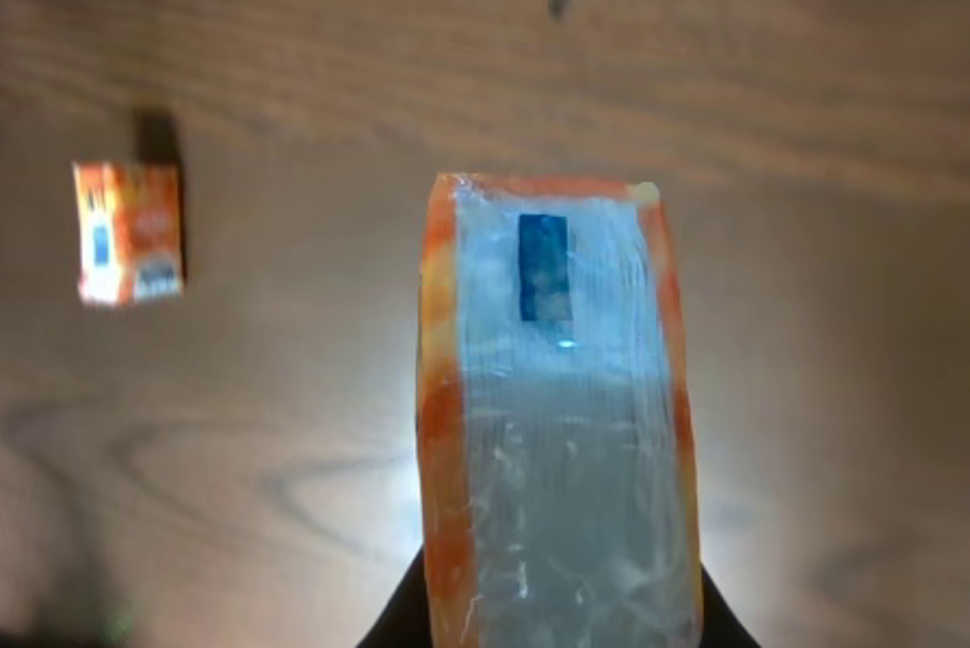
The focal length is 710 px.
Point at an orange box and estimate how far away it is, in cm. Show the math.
Pixel: (126, 193)
Edges: (126, 166), (132, 302)
Size in the image = √((132 - 126)² + (302 - 166)²) = 136 px
Real size ≈ 7.5 cm
Depth = focal length · real size / size in the image = 710 · 7.5 / 136 = 39.2 cm
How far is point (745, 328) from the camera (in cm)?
37.6
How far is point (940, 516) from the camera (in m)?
0.38
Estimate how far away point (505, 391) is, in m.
0.06
